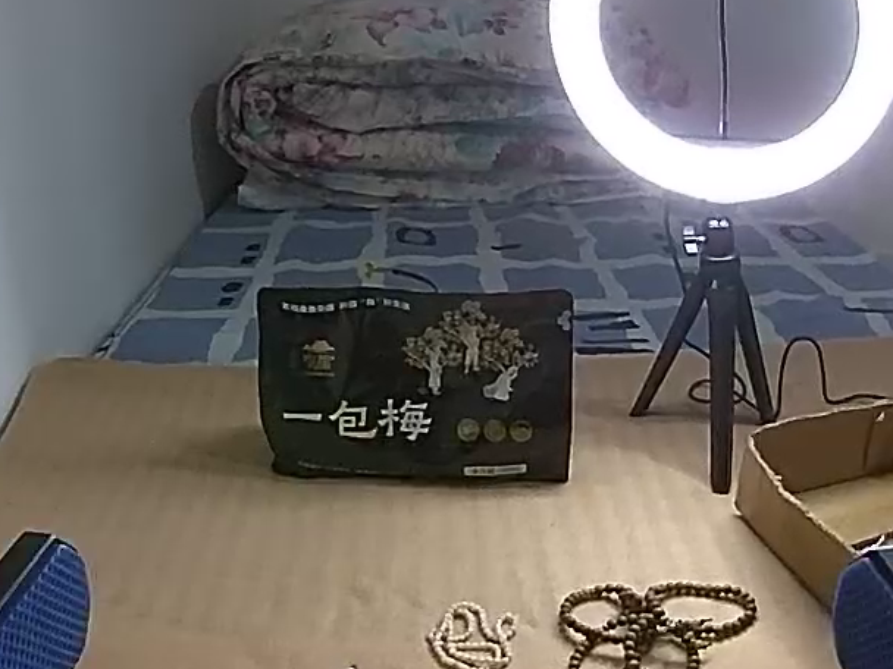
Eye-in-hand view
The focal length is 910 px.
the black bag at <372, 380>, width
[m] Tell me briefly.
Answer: About 0.139 m, judging by the image.
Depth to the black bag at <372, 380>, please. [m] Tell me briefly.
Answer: It's roughly 0.668 m from the lens.
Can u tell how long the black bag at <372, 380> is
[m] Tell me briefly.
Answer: 0.233 m.
